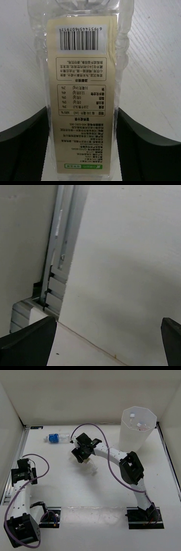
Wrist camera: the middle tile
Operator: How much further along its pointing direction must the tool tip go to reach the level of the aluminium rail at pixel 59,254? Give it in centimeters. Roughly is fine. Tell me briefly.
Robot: Roughly 15 cm ahead of the tips.
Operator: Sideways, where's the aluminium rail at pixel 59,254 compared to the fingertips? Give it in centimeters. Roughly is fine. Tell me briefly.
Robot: 8 cm left.
